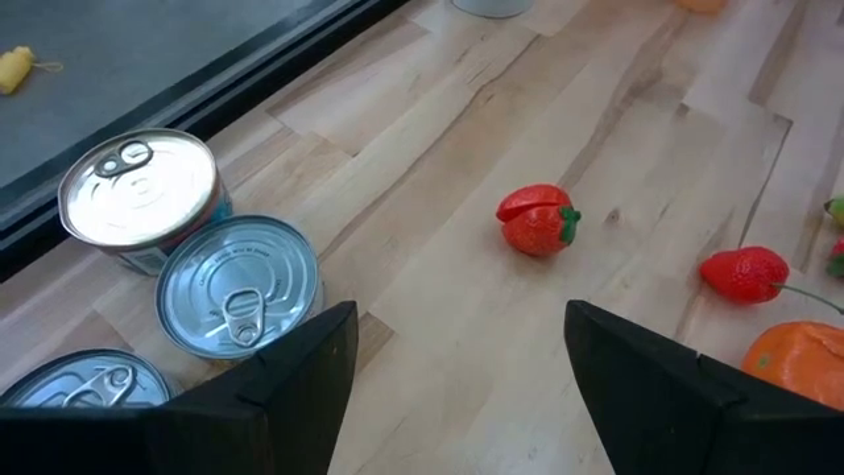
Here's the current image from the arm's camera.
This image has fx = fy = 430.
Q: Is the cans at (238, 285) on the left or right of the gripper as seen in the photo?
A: left
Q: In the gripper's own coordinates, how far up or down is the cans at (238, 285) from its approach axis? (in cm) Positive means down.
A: 4.6
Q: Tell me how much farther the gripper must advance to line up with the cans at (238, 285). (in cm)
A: 11.3
